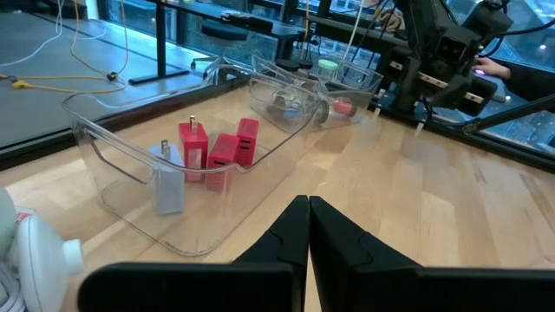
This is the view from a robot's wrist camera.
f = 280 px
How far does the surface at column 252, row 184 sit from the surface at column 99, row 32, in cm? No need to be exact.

I get 465 cm.

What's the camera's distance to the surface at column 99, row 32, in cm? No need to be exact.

387 cm or so.

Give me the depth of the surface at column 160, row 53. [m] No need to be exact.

The depth is 2.89 m.

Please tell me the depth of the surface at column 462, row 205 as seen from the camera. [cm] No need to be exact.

That's 42 cm.

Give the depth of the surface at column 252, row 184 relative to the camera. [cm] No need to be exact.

37 cm, roughly.

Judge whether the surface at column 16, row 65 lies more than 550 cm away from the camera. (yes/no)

no

